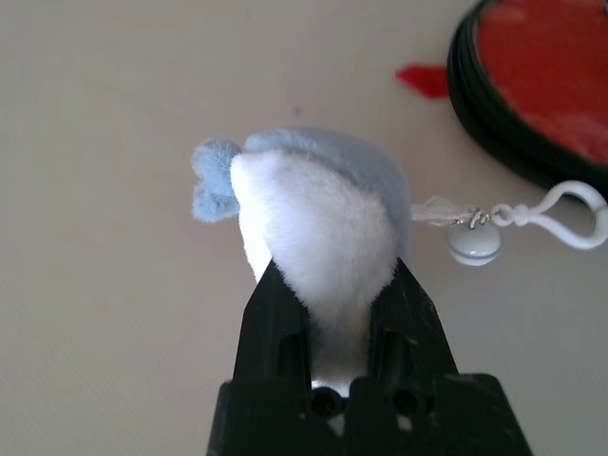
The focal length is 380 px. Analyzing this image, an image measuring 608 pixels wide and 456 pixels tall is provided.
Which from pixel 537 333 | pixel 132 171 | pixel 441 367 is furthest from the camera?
pixel 132 171

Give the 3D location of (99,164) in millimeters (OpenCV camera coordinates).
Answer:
(-124, -40, 225)

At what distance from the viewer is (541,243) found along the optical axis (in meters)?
0.18

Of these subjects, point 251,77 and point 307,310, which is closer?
point 307,310

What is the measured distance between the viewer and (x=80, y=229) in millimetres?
204

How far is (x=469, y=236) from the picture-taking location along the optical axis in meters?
0.18

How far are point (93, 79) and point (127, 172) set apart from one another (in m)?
0.10

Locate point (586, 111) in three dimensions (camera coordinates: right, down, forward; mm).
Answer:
(153, -64, 202)

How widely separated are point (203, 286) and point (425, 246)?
4.31 inches

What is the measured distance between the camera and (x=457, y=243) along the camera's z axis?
18.0 cm

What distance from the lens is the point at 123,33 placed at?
0.941ft

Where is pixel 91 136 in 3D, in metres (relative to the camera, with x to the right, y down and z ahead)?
(-0.135, -0.060, 0.237)

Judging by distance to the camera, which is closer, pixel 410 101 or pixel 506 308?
pixel 506 308

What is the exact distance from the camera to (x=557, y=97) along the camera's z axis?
20.9cm

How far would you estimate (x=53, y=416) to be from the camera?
0.16 metres

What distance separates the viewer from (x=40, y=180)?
0.733 feet

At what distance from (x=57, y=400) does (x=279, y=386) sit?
0.15m

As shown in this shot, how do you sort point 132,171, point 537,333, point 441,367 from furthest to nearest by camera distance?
point 132,171 → point 537,333 → point 441,367

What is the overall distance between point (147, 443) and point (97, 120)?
197mm

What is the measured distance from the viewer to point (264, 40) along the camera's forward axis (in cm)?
26.8

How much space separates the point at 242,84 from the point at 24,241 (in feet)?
0.52

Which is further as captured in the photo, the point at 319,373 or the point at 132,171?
the point at 132,171

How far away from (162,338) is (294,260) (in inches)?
4.39
